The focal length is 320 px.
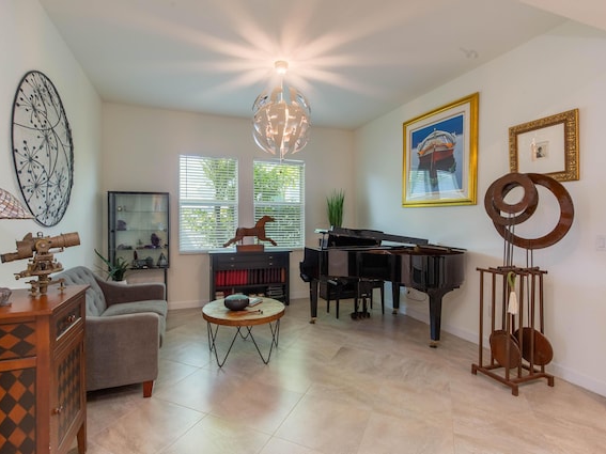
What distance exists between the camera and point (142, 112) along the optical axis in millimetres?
4563

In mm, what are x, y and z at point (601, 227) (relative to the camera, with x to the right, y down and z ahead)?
(2344, 1, 2606)

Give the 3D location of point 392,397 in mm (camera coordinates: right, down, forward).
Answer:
(680, 1308, 2447)

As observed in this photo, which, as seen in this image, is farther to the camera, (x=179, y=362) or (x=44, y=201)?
(x=179, y=362)

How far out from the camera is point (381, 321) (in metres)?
4.32

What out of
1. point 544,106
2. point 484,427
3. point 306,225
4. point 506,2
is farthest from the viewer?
point 306,225

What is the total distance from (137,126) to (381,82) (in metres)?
3.46

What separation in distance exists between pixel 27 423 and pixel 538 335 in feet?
11.4

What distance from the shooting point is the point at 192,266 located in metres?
4.84

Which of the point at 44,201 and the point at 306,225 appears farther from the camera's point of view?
the point at 306,225

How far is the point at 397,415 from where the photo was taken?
87.9 inches

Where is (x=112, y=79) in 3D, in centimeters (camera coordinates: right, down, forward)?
(-227, -175, 365)

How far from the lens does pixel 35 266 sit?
151 centimetres

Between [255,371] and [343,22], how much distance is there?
3103 millimetres

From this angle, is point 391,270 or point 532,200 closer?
point 532,200

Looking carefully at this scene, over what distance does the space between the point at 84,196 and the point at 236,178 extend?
217 centimetres

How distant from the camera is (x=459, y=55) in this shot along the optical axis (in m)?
3.29

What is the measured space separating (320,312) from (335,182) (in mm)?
2387

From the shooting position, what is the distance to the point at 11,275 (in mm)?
1994

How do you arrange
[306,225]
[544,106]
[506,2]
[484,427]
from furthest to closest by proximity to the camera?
[306,225] → [544,106] → [506,2] → [484,427]

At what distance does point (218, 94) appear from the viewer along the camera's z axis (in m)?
4.10

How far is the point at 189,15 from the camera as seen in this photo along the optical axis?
8.30 ft

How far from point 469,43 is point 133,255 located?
4.75 meters
